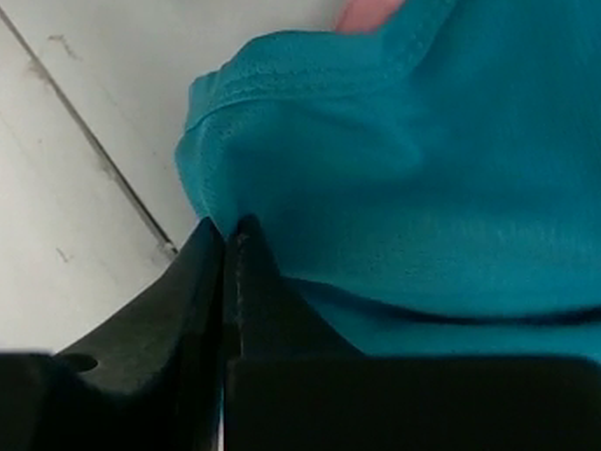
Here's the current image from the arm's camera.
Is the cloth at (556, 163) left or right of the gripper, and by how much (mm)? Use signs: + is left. -68
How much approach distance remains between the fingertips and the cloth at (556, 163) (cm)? 0.7
